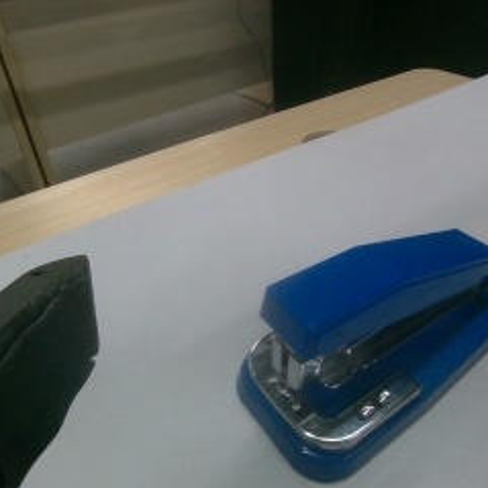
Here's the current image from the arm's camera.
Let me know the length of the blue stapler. ~11.6 centimetres
